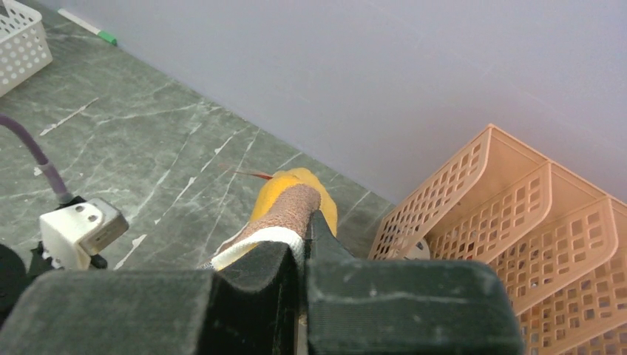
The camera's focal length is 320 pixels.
- For this image, determine the depth of the spot at pixel column 451, row 234. Use metres.
- 0.496 m.
- How far does the spot at pixel column 451, row 234 sit from the spot at pixel column 134, row 226 (metres)?
- 0.470 m.
- depth from camera for the spot at pixel column 448, row 36
Use metres.
- 0.383 m.
- Determine whether the spot at pixel column 573, row 154 is positioned farther from the camera than the spot at pixel column 293, row 116. True or false?
- False.
- Can you estimate how far the spot at pixel column 448, row 36 is from the spot at pixel column 573, row 154 (metres)?
- 0.232 m.
- Any idea how far the spot at pixel column 1, row 239 is from the spot at pixel column 412, row 32 (metres)?
- 0.576 m.
